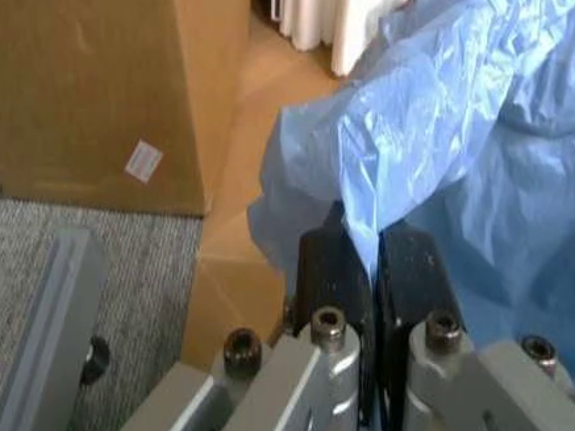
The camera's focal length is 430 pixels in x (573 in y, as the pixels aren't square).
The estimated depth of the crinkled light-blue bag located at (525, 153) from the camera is 20.6 cm.
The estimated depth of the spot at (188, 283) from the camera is 52.2 cm.
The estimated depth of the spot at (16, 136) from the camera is 48.8 cm.
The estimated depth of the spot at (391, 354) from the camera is 9.5 cm.
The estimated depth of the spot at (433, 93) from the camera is 12.5 cm.
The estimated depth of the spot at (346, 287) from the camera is 10.0 cm.
